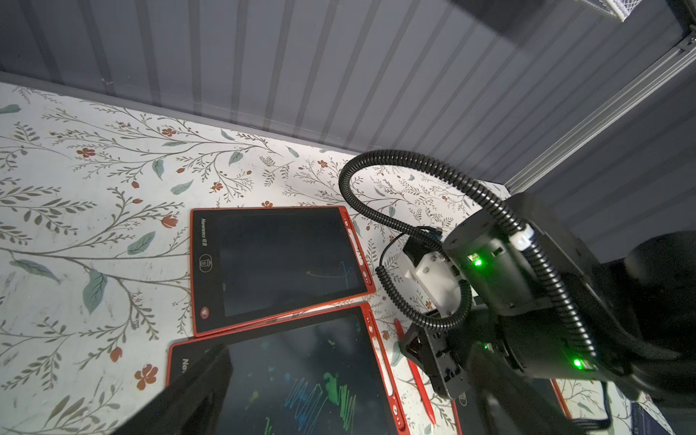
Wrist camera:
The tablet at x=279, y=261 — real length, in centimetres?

22.4 centimetres

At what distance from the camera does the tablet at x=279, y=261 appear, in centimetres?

31.2 centimetres

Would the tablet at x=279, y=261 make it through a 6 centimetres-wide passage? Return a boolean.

false

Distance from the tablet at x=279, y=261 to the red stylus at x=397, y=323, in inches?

7.0 inches

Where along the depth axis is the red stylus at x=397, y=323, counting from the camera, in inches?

13.2 inches

